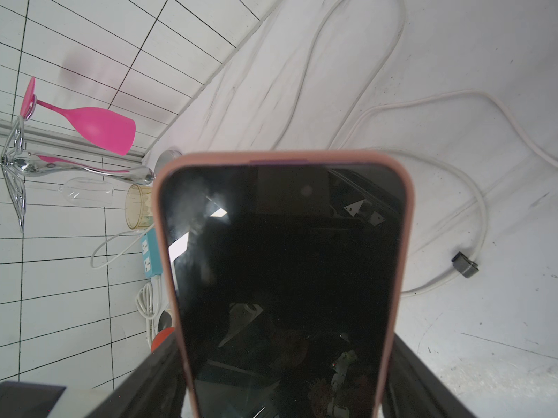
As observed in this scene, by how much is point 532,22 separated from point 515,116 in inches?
3.29

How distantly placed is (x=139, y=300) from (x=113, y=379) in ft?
0.609

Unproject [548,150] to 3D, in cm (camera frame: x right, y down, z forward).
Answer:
(24.7, -5.0, 21.0)

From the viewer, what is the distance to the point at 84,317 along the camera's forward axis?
62.0 centimetres

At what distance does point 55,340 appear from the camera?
56.9 cm

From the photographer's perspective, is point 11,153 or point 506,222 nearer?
point 506,222

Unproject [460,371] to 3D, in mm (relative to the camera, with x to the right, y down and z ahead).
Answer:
(191, 159, 242)

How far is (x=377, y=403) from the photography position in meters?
0.083

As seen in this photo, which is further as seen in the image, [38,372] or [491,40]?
[38,372]

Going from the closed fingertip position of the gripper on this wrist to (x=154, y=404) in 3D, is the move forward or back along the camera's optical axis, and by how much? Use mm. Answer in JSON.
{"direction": "back", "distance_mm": 26}

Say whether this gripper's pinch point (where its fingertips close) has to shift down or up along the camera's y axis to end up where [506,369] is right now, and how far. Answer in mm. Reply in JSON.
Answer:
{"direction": "down", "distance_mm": 92}

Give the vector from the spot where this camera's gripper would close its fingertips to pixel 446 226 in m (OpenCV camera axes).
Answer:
(0.183, -0.032, 0.160)

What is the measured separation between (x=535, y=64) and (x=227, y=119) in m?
0.467

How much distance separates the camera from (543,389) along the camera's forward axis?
0.205m

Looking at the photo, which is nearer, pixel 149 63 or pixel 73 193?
pixel 149 63

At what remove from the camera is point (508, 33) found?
9.06 inches

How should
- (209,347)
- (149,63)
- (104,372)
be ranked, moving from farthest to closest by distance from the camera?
(104,372) → (149,63) → (209,347)

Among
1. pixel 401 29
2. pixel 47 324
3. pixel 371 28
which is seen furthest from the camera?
pixel 47 324

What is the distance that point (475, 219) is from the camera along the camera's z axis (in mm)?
240

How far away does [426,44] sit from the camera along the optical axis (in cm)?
27.5

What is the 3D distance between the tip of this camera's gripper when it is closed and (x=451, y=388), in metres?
0.268

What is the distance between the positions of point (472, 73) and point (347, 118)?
141 millimetres

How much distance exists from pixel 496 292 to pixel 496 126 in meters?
0.155

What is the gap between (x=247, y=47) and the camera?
0.487 meters

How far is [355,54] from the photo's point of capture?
333mm

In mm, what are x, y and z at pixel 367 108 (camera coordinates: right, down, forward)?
(121, -129, 318)

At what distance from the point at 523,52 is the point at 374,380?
31.7cm
